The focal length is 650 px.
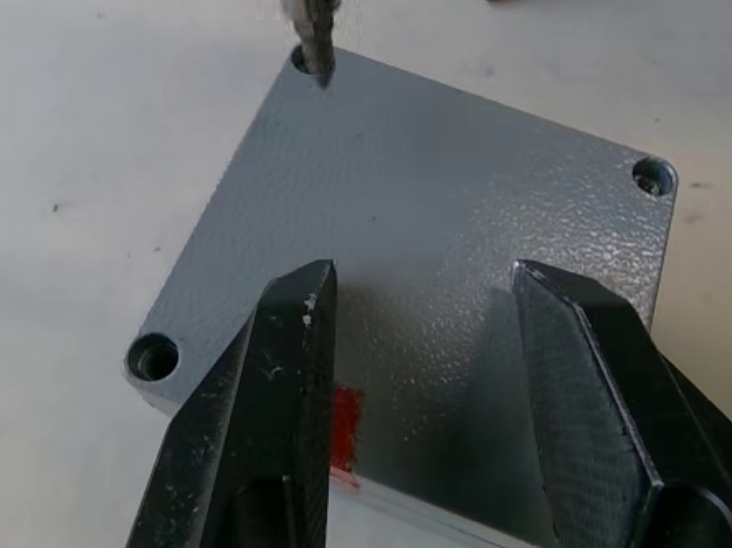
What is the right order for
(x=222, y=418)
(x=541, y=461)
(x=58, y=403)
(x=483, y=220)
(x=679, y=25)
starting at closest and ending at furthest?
(x=222, y=418) → (x=541, y=461) → (x=483, y=220) → (x=58, y=403) → (x=679, y=25)

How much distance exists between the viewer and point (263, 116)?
115 mm

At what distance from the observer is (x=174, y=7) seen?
0.642 feet

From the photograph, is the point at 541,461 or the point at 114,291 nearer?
the point at 541,461

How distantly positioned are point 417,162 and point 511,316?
3.1 centimetres

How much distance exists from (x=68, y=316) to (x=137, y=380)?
69mm

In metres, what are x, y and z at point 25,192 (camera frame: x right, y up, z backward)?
(-0.090, 0.022, -0.169)

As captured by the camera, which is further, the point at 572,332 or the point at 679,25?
the point at 679,25

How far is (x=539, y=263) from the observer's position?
10.0 centimetres

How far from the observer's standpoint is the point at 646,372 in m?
0.069

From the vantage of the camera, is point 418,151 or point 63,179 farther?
point 63,179

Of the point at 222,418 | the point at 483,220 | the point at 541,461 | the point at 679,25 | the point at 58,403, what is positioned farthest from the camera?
the point at 679,25

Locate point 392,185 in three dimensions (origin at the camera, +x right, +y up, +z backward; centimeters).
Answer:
(0.5, 1.5, -11.2)

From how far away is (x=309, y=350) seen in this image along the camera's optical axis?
7.2 centimetres

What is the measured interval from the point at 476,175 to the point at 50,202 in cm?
11.6

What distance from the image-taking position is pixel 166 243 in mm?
166

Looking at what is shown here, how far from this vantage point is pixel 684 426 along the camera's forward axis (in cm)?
6.4

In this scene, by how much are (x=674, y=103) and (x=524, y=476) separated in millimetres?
146

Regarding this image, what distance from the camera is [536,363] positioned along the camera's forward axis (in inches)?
3.61

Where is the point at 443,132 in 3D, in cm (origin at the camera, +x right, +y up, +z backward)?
(1.4, 2.6, -11.6)

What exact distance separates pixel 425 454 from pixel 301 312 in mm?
34

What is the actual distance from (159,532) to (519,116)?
9.1 centimetres

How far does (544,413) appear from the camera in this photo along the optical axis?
0.285ft
